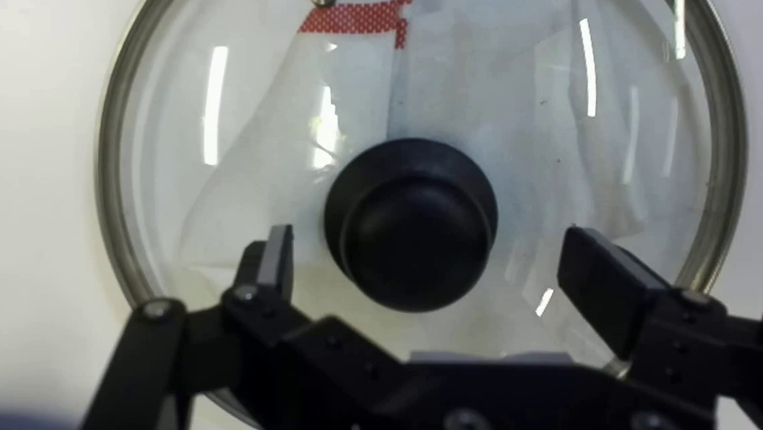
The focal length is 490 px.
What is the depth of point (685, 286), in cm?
20.3
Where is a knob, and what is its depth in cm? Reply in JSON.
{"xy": [415, 235], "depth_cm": 17.7}
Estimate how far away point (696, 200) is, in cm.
19.7
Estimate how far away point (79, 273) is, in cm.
24.1
